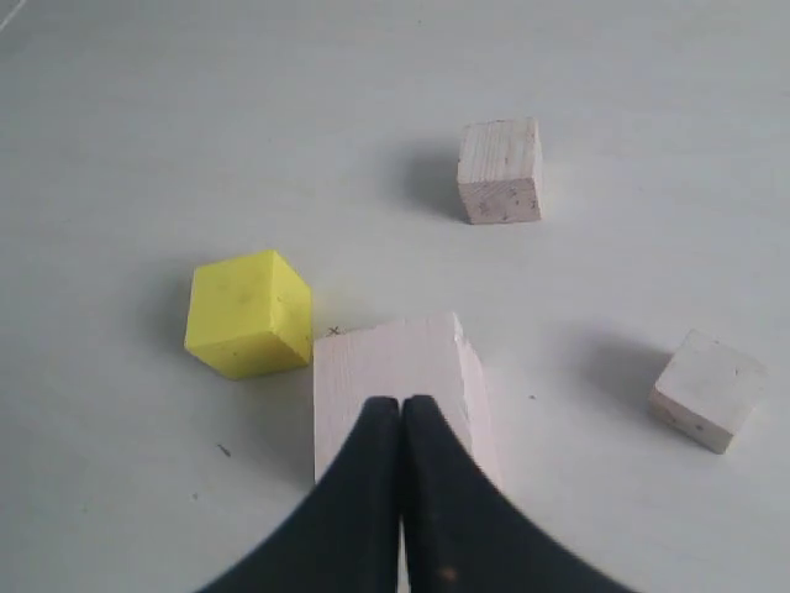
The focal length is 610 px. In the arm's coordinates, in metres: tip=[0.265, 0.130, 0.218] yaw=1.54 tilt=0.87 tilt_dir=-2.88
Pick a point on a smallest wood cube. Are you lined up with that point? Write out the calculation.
Smallest wood cube: at (500, 163)
Going straight down, the gripper lands at: (534, 529)
Offset right in the image ~ 0.003 m
Offset up in the image ~ 0.215 m
Image right, in the arm's axes = (cos(yaw), sin(yaw)) = (cos(1.54), sin(1.54)) = (0.031, 1.000)
Image up, in the arm's axes = (-sin(yaw), cos(yaw)) = (-1.000, 0.031)
Move = offset right * image right + offset up * image up = 0.003 * (0.031, 1.000) + 0.215 * (-1.000, 0.031) = (-0.215, 0.010) m
Target = tip + move = (0.265, 0.130) + (-0.215, 0.010) = (0.050, 0.140) m
Distance to move = sqrt((-0.215)**2 + 0.010**2) = 0.215 m
Lined up (within 0.02 m)? 0.215 >= 0.02, so no
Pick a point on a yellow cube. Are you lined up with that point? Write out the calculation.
Yellow cube: at (248, 324)
Going straight down, the gripper lands at: (534, 529)
Offset right in the image ~ -0.157 m
Offset up in the image ~ 0.116 m
Image right, in the arm's axes = (cos(yaw), sin(yaw)) = (cos(1.54), sin(1.54)) = (0.031, 1.000)
Image up, in the arm's axes = (-sin(yaw), cos(yaw)) = (-1.000, 0.031)
Move = offset right * image right + offset up * image up = -0.157 * (0.031, 1.000) + 0.116 * (-1.000, 0.031) = (-0.121, -0.153) m
Target = tip + move = (0.265, 0.130) + (-0.121, -0.153) = (0.144, -0.023) m
Distance to move = sqrt((-0.121)**2 + (-0.153)**2) = 0.195 m
Lined up (within 0.02 m)? 0.195 >= 0.02, so no
